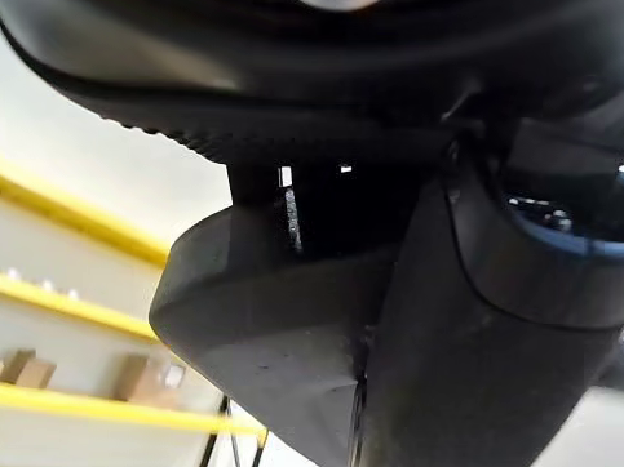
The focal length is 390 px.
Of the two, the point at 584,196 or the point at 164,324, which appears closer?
the point at 584,196

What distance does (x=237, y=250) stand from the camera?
101 mm

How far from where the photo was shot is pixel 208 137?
2.72 inches

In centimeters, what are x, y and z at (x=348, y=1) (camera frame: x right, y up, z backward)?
(0.5, 2.9, -4.9)

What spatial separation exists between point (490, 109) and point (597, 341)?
0.138 feet

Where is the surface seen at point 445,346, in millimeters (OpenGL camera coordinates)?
(24, -20, -68)

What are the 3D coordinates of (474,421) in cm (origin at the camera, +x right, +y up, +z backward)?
(3.2, -3.7, -7.4)

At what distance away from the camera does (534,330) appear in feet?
0.196

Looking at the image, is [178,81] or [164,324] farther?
[164,324]

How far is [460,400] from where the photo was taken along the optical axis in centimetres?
7.3

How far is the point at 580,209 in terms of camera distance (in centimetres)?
5.7

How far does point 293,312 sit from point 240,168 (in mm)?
39

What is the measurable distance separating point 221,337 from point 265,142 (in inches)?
2.31

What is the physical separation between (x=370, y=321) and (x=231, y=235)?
0.045m

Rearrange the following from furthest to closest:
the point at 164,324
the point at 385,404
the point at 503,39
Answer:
the point at 164,324 > the point at 385,404 > the point at 503,39

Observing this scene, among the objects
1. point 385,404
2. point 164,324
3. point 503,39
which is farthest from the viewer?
point 164,324

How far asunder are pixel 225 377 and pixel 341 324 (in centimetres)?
4.4

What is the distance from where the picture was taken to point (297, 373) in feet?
0.340

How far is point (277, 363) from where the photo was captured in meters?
0.104

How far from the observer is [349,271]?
7.9cm

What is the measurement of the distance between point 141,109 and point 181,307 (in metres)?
0.056

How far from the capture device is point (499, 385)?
0.067 metres

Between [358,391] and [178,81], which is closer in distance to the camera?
[178,81]
